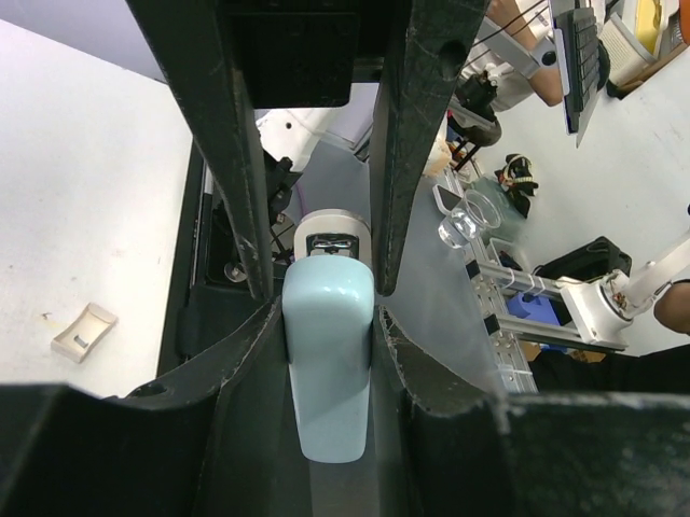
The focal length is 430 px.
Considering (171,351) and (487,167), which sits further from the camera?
(487,167)

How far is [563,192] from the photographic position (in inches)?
93.07

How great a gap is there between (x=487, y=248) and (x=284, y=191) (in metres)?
0.531

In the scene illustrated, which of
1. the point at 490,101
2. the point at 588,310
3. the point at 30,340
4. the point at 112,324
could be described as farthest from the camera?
the point at 490,101

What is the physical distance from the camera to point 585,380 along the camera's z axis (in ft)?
3.190

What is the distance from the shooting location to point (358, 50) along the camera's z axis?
13.8cm

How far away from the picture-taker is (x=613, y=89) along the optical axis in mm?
2239

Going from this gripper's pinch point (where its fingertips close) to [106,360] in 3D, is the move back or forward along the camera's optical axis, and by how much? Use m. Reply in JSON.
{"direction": "forward", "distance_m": 0.254}

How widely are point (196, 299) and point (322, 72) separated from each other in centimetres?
39.6

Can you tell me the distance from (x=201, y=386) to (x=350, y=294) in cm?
5.6

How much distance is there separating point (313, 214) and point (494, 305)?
2.360 feet

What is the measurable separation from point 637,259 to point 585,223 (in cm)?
31.4

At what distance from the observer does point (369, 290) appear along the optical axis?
0.418 feet

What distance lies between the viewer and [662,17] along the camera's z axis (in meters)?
2.207

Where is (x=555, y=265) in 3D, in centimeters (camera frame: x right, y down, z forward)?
(112.5, 1.2, 222.7)

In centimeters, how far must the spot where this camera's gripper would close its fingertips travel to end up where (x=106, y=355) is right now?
34.8

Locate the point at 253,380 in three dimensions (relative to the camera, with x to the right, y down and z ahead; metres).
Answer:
(-0.017, 0.022, 0.080)

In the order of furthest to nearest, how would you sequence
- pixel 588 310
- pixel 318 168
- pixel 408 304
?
pixel 588 310 → pixel 318 168 → pixel 408 304

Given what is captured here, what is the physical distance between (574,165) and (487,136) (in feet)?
3.437

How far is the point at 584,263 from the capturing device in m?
2.068

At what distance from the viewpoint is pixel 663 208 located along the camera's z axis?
197.9 cm

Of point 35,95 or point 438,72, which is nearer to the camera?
point 438,72

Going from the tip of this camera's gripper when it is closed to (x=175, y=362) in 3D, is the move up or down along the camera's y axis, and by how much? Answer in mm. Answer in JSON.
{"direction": "down", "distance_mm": 87}

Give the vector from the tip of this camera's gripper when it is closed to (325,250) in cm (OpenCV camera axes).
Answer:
(-0.2, -2.2, 0.9)

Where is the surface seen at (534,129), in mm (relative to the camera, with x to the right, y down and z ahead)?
(1156, -807, 2543)

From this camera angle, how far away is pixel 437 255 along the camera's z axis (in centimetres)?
79.7

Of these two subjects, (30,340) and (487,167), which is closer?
(30,340)
